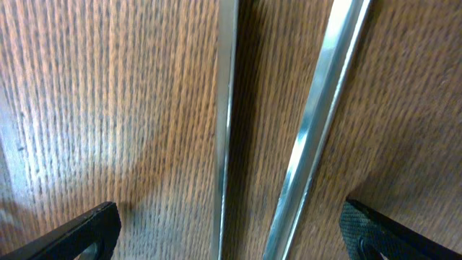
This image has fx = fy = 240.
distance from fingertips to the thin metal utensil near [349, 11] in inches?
3.2
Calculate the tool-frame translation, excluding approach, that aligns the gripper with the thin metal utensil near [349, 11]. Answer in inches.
1.4 to the right, 2.9 up
